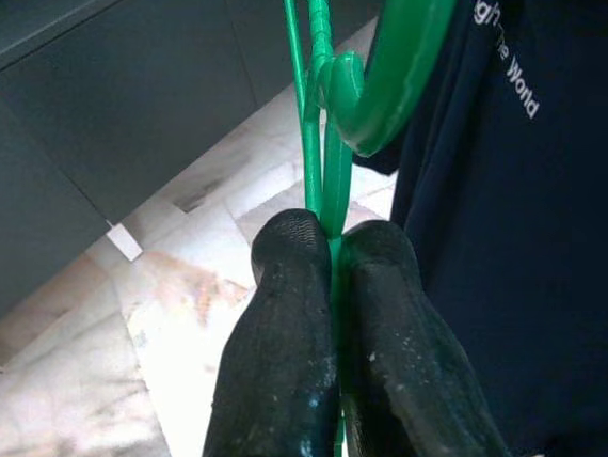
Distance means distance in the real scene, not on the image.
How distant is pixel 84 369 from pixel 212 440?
0.91 metres

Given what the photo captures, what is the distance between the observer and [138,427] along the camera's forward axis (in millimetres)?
750

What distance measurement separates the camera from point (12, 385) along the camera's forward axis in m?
0.82

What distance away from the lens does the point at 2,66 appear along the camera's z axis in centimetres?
47.9

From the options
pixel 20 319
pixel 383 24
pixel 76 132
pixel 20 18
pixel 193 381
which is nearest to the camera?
pixel 383 24

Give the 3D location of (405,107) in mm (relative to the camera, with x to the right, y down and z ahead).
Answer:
(15, -17, 61)

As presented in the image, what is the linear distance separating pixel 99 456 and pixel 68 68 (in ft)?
2.06

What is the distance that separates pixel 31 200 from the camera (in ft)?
1.95

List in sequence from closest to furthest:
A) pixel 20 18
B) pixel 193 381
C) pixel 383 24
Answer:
1. pixel 383 24
2. pixel 20 18
3. pixel 193 381

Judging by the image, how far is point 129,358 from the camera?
824 millimetres

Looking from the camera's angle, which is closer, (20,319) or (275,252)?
(275,252)

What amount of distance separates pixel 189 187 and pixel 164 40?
469 mm

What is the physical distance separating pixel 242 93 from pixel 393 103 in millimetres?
794

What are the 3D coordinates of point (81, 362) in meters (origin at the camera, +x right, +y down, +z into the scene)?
(-0.435, 0.263, 0.832)

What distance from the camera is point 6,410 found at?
800 mm

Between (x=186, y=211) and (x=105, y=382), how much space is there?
0.40 meters

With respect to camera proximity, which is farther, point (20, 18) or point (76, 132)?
point (76, 132)

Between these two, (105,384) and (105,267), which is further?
(105,267)

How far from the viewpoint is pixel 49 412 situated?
0.79 m

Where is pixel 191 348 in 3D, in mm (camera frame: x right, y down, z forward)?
(-214, 230, 819)

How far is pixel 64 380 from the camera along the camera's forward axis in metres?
0.82

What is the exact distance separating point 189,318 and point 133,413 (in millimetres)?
194

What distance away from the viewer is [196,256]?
0.93m
